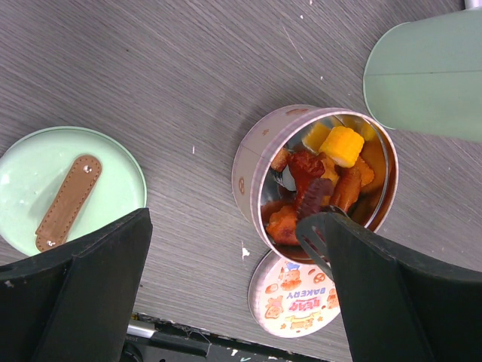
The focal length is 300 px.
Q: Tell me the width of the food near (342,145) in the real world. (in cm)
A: Probably around 3.3 centimeters.
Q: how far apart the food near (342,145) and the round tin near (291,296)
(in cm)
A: My estimate is 17.5 centimeters.
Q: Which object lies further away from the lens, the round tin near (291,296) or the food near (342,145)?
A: The round tin is the farther one.
